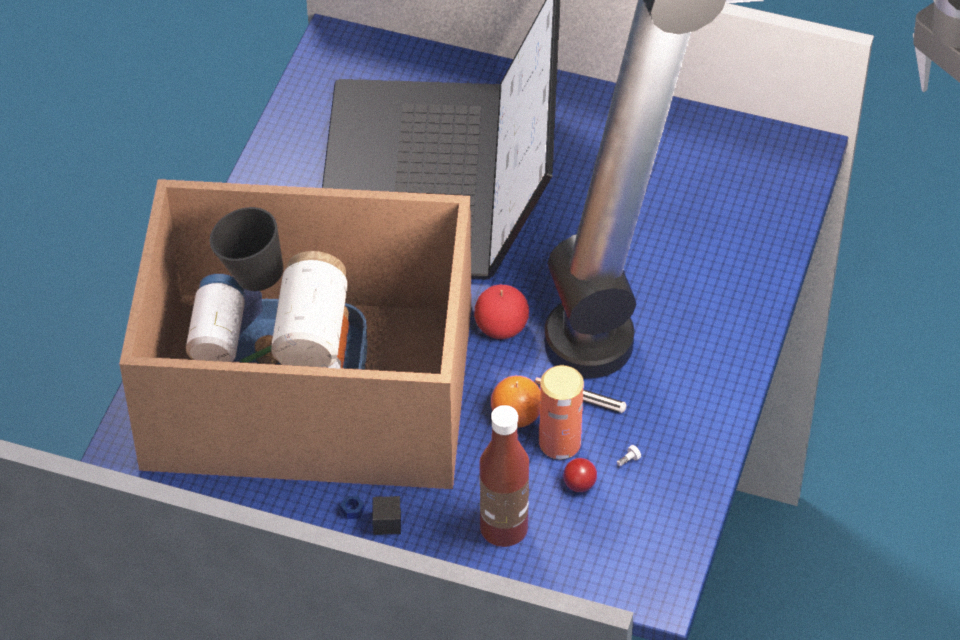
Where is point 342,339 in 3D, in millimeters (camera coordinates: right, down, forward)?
(-178, 25, 3336)

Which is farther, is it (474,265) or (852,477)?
(852,477)

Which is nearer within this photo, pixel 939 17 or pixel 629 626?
pixel 629 626

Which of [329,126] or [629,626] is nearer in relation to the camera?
[629,626]

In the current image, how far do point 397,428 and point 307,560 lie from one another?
0.651 meters

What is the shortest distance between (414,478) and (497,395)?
15.3cm

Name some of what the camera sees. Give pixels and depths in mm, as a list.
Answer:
- can [561, 412]: 3194 mm
- jar [310, 311]: 3149 mm

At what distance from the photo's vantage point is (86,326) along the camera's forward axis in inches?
180.35

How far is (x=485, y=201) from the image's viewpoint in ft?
11.600

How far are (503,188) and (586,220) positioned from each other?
328 mm

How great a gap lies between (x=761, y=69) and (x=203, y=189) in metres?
0.825

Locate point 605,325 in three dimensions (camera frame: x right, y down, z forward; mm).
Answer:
(160, 7, 3288)

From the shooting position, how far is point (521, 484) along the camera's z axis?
3102mm

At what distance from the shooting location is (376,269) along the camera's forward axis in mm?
3372

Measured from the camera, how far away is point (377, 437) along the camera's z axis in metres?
3.173

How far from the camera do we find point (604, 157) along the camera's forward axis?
3.099 metres

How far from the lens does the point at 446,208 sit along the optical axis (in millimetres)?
3267

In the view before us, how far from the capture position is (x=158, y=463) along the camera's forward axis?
325.3cm
